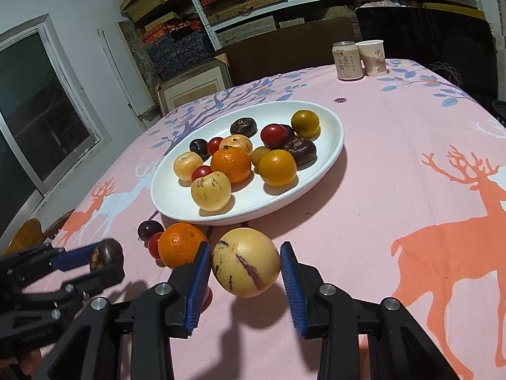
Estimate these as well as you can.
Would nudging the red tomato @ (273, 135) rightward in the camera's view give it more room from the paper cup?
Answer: no
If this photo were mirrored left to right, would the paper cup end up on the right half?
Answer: no
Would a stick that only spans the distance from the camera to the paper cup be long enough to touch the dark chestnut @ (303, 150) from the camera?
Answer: yes
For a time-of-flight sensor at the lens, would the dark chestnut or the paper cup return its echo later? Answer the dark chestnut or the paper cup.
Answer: the paper cup
